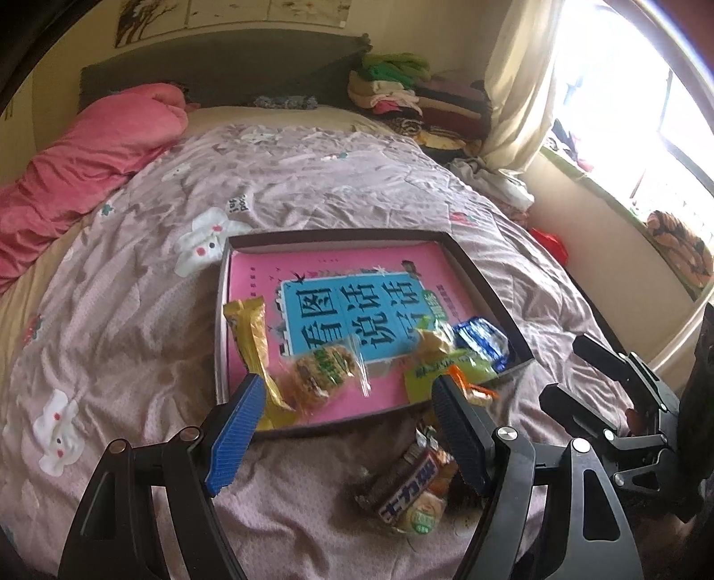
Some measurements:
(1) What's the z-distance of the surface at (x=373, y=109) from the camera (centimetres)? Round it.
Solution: 135 centimetres.
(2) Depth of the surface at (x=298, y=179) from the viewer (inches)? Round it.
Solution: 20 inches.
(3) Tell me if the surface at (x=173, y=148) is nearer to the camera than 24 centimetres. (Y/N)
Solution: N.
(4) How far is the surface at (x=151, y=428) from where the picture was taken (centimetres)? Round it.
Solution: 15 centimetres.
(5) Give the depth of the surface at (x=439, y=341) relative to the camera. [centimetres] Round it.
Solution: 24 centimetres.
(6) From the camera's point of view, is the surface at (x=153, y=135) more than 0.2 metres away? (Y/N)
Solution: Y.
